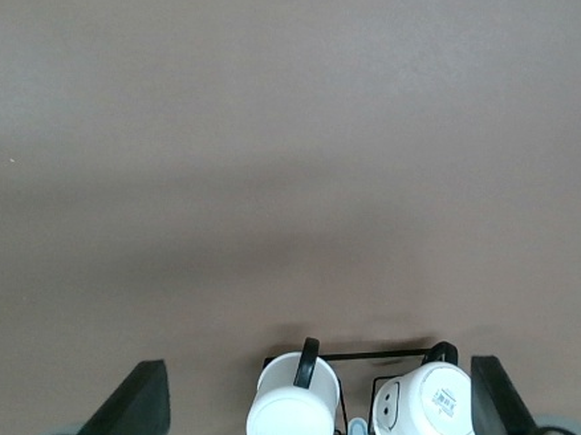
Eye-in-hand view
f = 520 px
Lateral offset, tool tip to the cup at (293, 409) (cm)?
4.5 centimetres left
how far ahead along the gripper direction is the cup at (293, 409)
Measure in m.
0.311 metres
